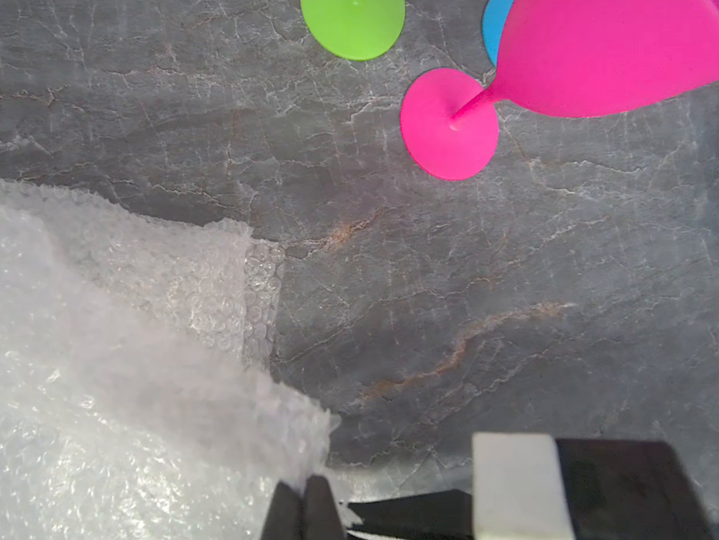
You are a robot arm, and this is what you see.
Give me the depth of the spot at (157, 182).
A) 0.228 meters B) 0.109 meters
A)
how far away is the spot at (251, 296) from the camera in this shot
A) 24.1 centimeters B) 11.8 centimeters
A)
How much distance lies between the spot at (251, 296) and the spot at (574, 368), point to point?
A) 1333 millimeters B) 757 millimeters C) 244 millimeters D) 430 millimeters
C)
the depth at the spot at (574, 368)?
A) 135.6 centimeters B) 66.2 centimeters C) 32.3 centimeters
C)
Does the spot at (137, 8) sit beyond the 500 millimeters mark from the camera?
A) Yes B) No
B)
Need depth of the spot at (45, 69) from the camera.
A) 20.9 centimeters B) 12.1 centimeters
A)
